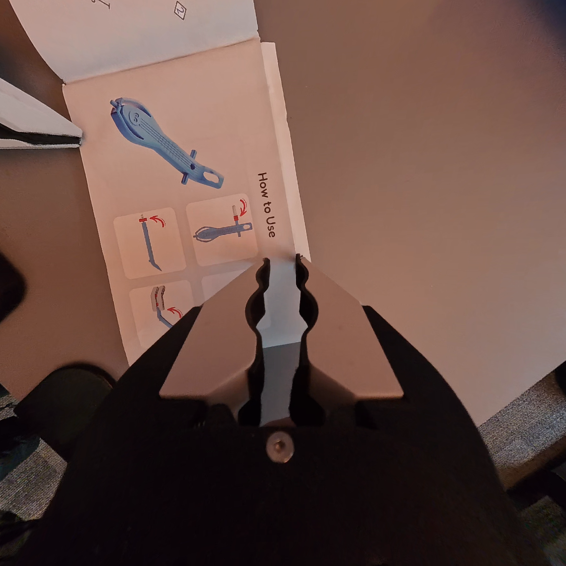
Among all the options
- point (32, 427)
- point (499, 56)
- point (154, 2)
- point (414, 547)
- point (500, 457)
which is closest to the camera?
point (414, 547)

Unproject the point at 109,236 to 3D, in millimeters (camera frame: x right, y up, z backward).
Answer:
(-116, 31, -159)

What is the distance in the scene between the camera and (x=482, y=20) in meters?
0.143

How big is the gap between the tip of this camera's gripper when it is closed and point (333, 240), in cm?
3.6

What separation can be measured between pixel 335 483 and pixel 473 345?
16.9 cm

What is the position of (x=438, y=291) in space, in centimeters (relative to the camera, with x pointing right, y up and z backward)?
(10.5, -0.6, -16.0)

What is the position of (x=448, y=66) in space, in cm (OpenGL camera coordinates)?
(10.1, 13.3, -14.6)

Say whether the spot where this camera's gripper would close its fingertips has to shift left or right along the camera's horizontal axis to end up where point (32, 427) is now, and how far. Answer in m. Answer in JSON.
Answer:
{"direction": "left", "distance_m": 0.177}

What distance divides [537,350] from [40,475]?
1595mm

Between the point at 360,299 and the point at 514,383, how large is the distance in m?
0.123

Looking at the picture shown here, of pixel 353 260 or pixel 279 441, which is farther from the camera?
pixel 353 260

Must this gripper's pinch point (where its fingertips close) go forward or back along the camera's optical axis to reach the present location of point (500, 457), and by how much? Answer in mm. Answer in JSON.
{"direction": "forward", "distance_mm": 774}

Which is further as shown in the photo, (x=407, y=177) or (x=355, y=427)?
(x=407, y=177)

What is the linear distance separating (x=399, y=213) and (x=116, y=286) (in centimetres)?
19.6

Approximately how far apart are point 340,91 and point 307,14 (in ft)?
0.159

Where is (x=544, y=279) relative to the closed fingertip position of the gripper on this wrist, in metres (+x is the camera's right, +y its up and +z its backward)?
(0.173, -0.013, -0.005)

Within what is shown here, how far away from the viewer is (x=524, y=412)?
2.986 feet

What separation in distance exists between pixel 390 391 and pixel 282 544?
4.1cm

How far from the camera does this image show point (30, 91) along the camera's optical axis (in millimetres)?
151

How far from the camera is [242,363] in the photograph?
7.1 cm

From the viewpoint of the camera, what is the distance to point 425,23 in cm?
14.4

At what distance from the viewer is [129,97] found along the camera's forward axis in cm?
15.0

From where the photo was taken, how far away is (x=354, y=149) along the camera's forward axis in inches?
5.98

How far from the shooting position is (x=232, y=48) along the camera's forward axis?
145 millimetres

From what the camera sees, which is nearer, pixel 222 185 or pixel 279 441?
pixel 279 441

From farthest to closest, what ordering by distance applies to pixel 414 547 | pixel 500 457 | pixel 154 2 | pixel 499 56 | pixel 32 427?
pixel 500 457 → pixel 32 427 → pixel 499 56 → pixel 154 2 → pixel 414 547

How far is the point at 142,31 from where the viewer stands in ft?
0.438
